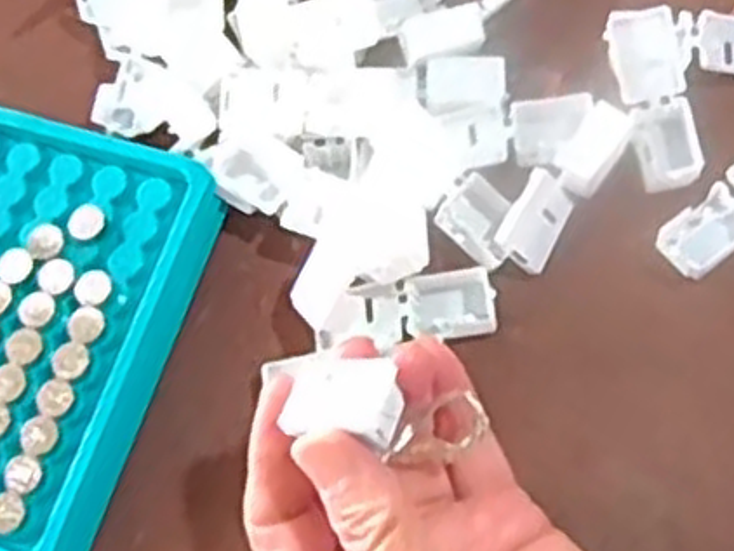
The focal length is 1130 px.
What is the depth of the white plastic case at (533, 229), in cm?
34.3
